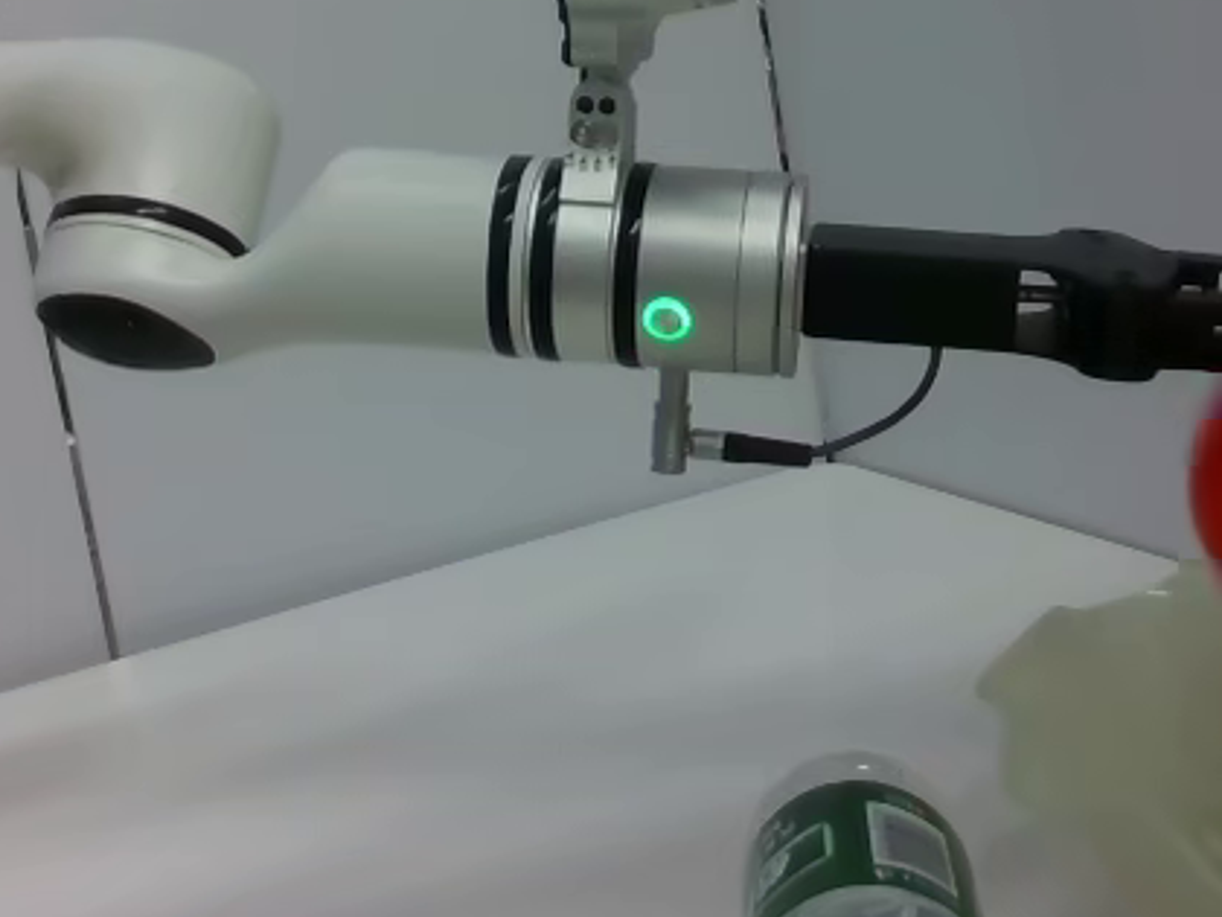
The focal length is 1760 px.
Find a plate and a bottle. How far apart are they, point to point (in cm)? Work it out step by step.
Plate: pixel (1203, 729), depth: about 54.5 cm
Bottle: pixel (868, 860), depth: about 41.4 cm
Difference in the image plane: about 12.0 cm
Depth difference = 54.5 - 41.4 = 13.1 cm
Total distance = sqrt(difference in the image plane^2 + depth difference^2) = sqrt(12.0^2 + 13.1^2) = 17.8 cm
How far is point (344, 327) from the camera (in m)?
0.49
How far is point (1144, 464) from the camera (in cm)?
77.2
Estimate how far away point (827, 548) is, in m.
0.86
